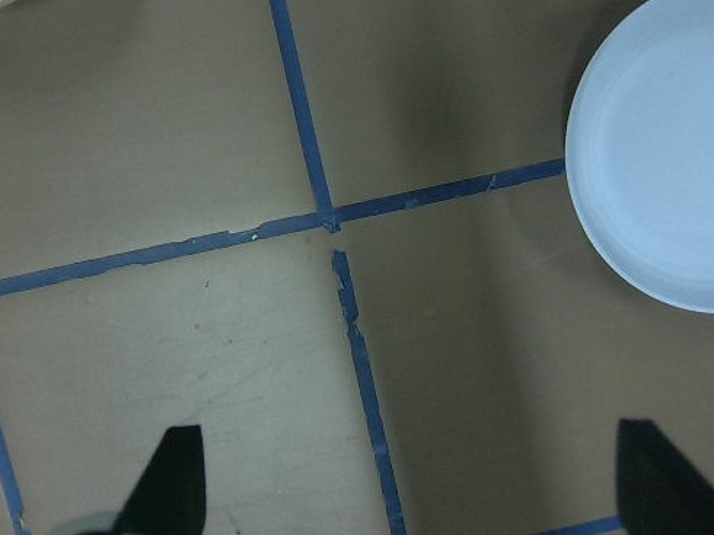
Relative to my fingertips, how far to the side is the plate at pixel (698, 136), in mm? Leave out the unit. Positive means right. +204
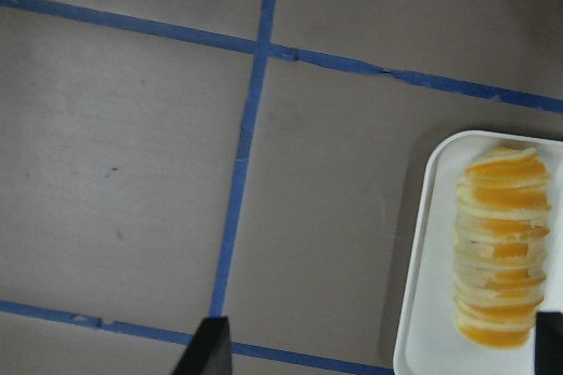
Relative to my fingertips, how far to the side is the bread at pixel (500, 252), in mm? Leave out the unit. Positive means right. +98
